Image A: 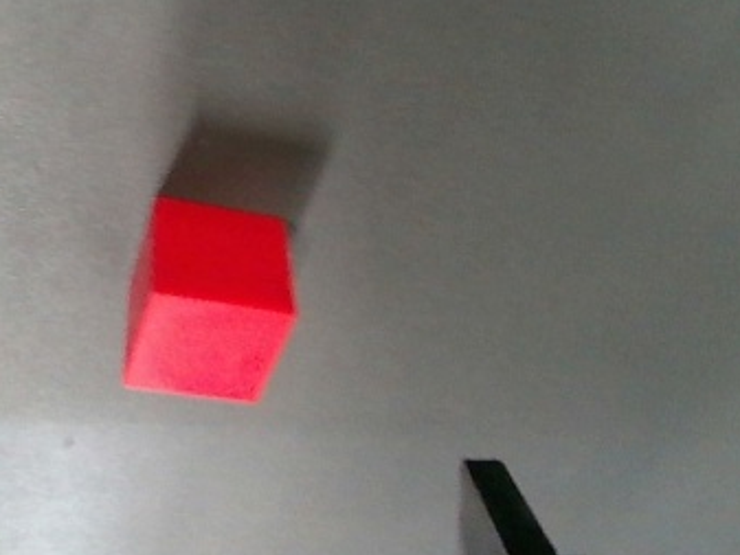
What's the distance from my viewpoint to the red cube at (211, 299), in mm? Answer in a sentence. The red cube at (211, 299) is at a depth of 193 mm.
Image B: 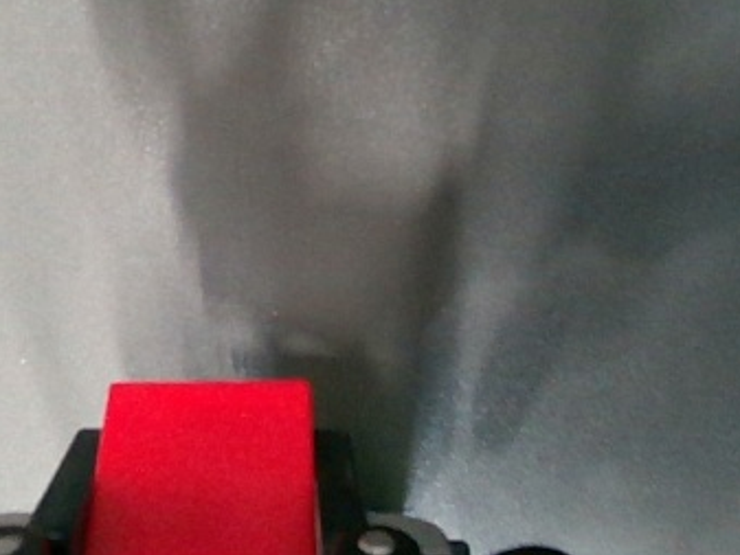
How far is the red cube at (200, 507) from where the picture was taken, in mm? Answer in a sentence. Measured from the camera, the red cube at (200, 507) is 126 mm away.
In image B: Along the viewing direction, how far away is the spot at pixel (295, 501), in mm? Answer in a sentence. The spot at pixel (295, 501) lies at roughly 129 mm from the camera.
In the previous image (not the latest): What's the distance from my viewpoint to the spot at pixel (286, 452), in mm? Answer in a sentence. From the lens, the spot at pixel (286, 452) is about 304 mm away.
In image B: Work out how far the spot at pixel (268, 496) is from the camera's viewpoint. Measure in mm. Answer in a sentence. Measured from the camera, the spot at pixel (268, 496) is 129 mm away.
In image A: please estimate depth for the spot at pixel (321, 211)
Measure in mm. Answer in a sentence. Looking through the camera, the spot at pixel (321, 211) is about 225 mm away.
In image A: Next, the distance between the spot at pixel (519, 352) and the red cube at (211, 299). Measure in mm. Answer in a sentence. The spot at pixel (519, 352) and the red cube at (211, 299) sit about 122 mm from each other.
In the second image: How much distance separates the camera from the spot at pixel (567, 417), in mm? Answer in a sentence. The camera's distance to the spot at pixel (567, 417) comes out to 190 mm.
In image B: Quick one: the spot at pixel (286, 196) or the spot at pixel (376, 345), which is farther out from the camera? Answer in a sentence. Between the spot at pixel (376, 345) and the spot at pixel (286, 196), the greater distance from the camera belongs to the spot at pixel (376, 345).
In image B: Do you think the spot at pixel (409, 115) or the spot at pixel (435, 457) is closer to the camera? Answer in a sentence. Of the spot at pixel (409, 115) and the spot at pixel (435, 457), nearest the camera position is the spot at pixel (409, 115).
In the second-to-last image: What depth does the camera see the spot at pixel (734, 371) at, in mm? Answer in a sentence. The spot at pixel (734, 371) lies at roughly 307 mm from the camera.
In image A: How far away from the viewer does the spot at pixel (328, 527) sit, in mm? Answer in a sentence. The picture puts the spot at pixel (328, 527) at a depth of 345 mm.
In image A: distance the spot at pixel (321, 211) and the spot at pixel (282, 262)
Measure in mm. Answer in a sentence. The estimated distance from the spot at pixel (282, 262) to the spot at pixel (321, 211) is 21 mm.
